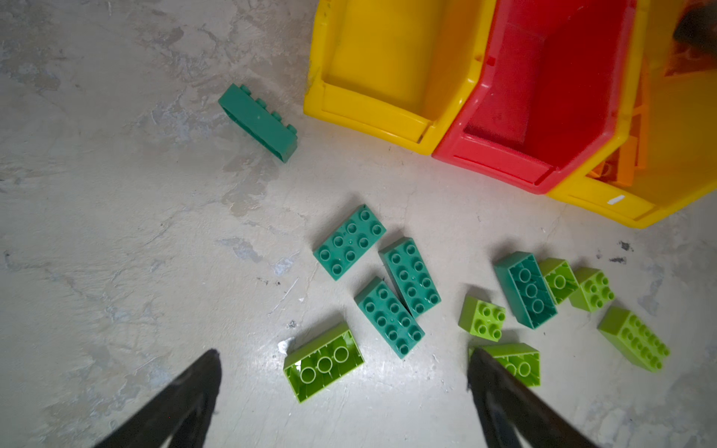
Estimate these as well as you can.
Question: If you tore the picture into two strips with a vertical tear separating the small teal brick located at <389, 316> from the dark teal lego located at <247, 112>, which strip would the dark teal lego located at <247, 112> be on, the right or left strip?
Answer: Left

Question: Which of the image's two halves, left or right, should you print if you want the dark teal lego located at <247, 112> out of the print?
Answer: Right

